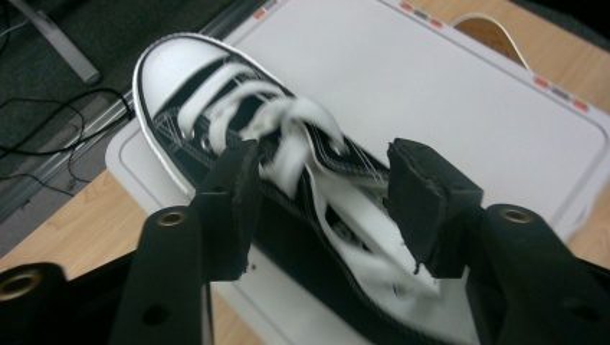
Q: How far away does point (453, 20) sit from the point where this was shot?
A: About 0.447m from the camera.
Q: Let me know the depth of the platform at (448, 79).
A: Close to 0.215m.
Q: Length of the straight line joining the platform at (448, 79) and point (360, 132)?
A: Roughly 0.072m in a straight line.
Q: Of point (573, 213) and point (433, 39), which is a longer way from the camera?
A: Point (433, 39) is deeper.
